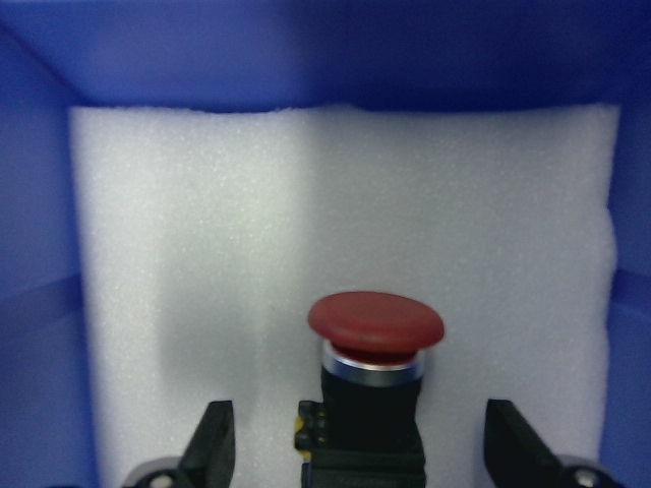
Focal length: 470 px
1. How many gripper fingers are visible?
Two
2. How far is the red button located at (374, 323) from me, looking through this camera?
Roughly 12.5 cm.
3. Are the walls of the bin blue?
Yes, they are blue
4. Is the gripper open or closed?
Open
